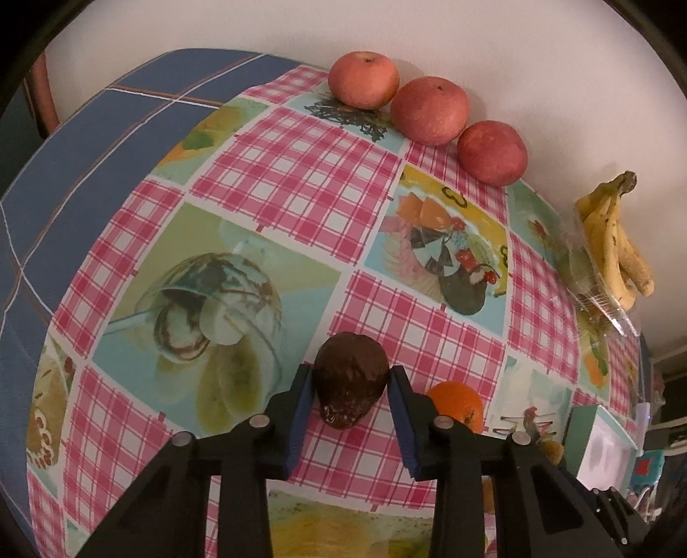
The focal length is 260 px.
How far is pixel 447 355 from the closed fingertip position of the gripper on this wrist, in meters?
0.07

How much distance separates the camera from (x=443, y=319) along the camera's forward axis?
0.519ft

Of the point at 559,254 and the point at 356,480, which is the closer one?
the point at 356,480

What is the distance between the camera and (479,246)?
0.19 metres

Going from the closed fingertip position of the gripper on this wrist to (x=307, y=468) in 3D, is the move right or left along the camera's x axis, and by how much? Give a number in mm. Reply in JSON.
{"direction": "left", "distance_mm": 20}

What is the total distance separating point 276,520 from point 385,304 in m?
0.14

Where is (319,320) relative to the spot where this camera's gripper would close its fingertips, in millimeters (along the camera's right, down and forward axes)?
(-15, -25, 9)

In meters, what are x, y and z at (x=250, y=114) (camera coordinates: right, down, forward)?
(-0.083, -0.159, 0.172)

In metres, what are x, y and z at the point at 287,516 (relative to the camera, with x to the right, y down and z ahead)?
(-0.031, 0.111, 0.100)

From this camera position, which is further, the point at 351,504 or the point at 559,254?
the point at 559,254

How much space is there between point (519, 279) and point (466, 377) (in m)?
0.11

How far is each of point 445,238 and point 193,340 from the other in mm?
175

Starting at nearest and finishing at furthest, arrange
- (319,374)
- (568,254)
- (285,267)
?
(319,374)
(285,267)
(568,254)

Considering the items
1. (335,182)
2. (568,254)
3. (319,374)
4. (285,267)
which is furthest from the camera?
(568,254)

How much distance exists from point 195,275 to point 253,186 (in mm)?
69

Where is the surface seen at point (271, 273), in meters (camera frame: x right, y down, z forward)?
(-0.042, -0.016, 0.139)

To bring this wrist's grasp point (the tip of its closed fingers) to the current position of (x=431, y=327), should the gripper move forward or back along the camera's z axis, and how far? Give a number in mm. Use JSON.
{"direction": "forward", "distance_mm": 24}

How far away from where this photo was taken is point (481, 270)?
0.592ft

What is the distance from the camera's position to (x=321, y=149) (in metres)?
0.18

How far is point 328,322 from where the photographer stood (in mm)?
140

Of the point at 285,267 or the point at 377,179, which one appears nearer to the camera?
the point at 285,267

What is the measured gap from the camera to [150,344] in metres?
0.11

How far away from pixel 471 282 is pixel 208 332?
170mm

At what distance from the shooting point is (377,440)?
12.7 cm

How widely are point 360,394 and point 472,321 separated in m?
0.10

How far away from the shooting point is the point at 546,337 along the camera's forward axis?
0.18 meters

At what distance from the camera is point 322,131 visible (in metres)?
0.18
